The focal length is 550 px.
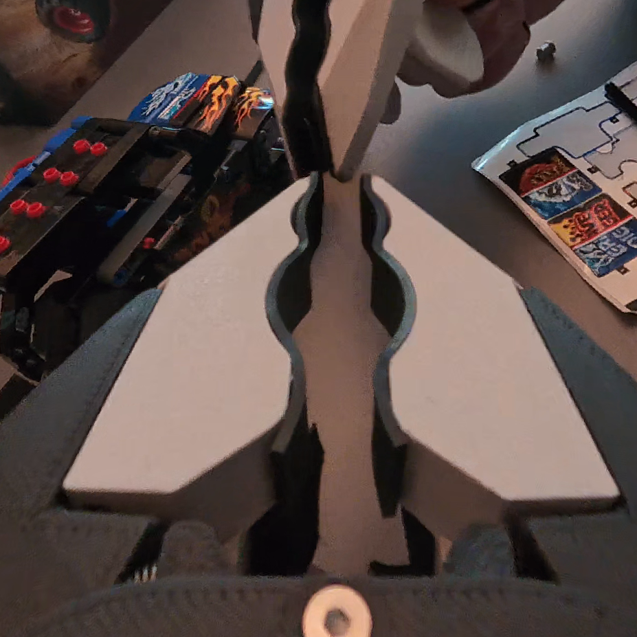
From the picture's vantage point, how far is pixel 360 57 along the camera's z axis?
140 millimetres

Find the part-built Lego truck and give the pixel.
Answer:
[110,209]

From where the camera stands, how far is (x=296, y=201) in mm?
117

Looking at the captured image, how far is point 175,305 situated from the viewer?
93mm

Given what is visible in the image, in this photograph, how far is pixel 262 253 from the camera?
104mm

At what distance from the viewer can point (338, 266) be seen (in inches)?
9.83

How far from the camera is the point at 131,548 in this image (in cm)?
6.4

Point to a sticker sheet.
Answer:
(602, 209)

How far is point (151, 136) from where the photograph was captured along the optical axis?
0.656 ft
